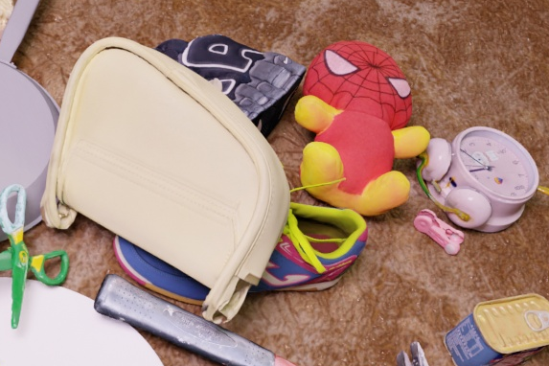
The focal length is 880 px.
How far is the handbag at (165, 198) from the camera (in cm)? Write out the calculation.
Opposite edges: (60, 106), (280, 236)
Real size: about 22.3 cm
Size in pixels = sqrt((280 - 60)^2 + (236 - 106)^2) = 256 px
Depth = focal length * real size / size in pixels = 880 * 22.3 / 256 = 76.7 cm
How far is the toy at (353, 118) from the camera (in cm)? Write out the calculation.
Opposite edges: (363, 42), (364, 216)
Real size: about 18.9 cm
Size in pixels = sqrt((364 - 363)^2 + (216 - 42)^2) = 174 px
Depth = focal length * real size / size in pixels = 880 * 18.9 / 174 = 95.6 cm
